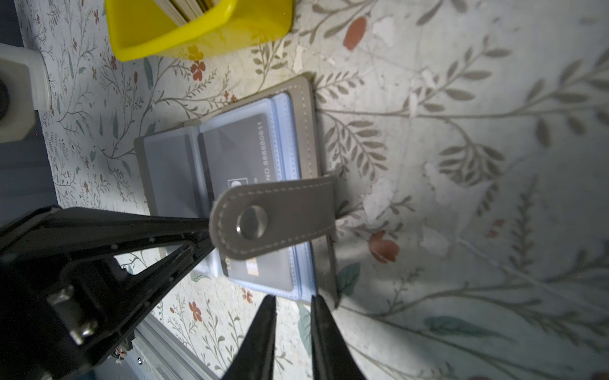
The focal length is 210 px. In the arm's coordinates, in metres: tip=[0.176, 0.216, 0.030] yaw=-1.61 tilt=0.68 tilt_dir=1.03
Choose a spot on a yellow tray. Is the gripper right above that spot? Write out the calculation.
Yellow tray: pixel (197, 29)
Spot straight below the gripper: (307, 290)
Offset right in the image ~ -0.022 m
Offset up in the image ~ 0.102 m
Image right, in the arm's axes = (cos(yaw), sin(yaw)) = (cos(-1.61), sin(-1.61)) = (-0.039, -0.999)
Image up, in the arm's axes = (-sin(yaw), cos(yaw)) = (0.999, -0.039)
Move = offset right * image right + offset up * image up = -0.022 * (-0.039, -0.999) + 0.102 * (0.999, -0.039) = (0.103, 0.018) m
Target = tip + move = (0.176, 0.216) + (0.103, 0.018) = (0.279, 0.234) m
Length of the move = sqrt(0.103**2 + 0.018**2) = 0.105 m
Lined up (within 0.02 m)? 0.105 >= 0.02, so no
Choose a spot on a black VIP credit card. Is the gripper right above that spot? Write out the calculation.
Black VIP credit card: pixel (240, 148)
Spot straight below the gripper: (307, 290)
Offset right in the image ~ -0.038 m
Offset up in the image ~ 0.066 m
Image right, in the arm's axes = (cos(yaw), sin(yaw)) = (cos(-1.61), sin(-1.61)) = (-0.039, -0.999)
Image up, in the arm's axes = (-sin(yaw), cos(yaw)) = (0.999, -0.039)
Move = offset right * image right + offset up * image up = -0.038 * (-0.039, -0.999) + 0.066 * (0.999, -0.039) = (0.067, 0.035) m
Target = tip + move = (0.176, 0.216) + (0.067, 0.035) = (0.243, 0.251) m
Length of the move = sqrt(0.067**2 + 0.035**2) = 0.076 m
Lined up (within 0.02 m)? 0.076 >= 0.02, so no
